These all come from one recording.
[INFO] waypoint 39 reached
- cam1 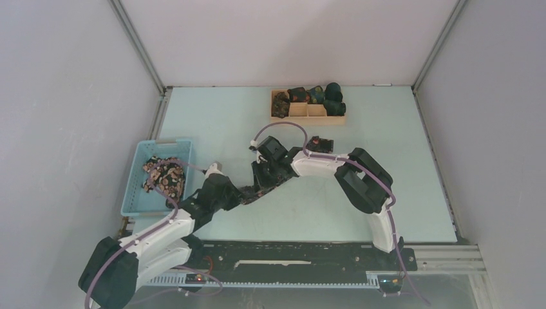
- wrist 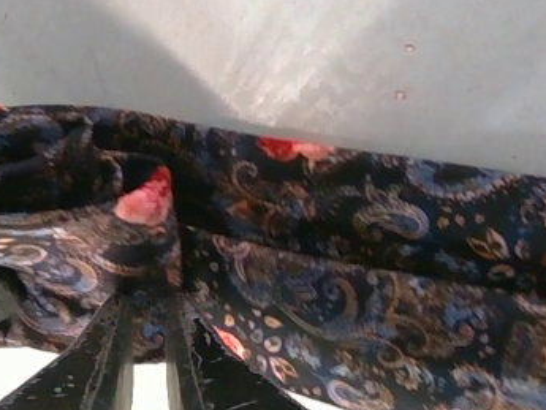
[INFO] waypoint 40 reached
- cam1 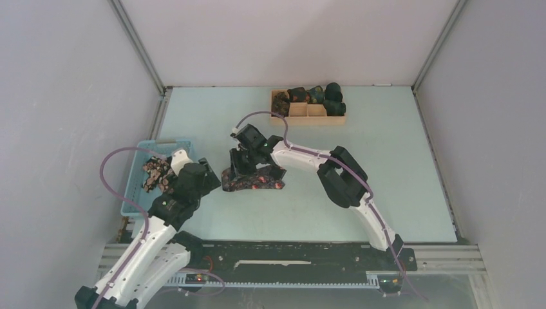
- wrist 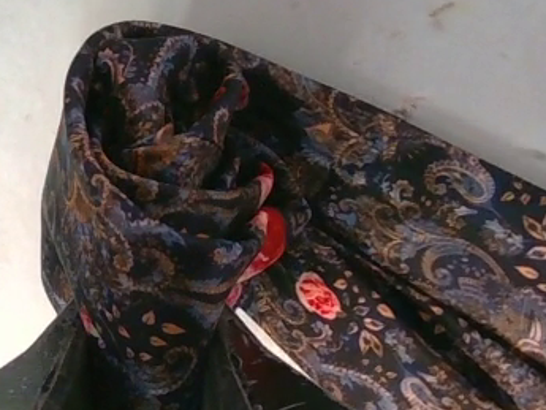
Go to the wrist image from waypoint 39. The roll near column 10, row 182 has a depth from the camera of 0.13 metres.
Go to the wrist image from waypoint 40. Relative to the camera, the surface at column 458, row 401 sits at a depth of 0.16 metres.
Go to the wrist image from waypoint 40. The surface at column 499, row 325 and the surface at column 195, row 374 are 0.07 metres apart.
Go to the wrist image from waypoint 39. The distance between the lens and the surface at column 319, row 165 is 0.13 metres.
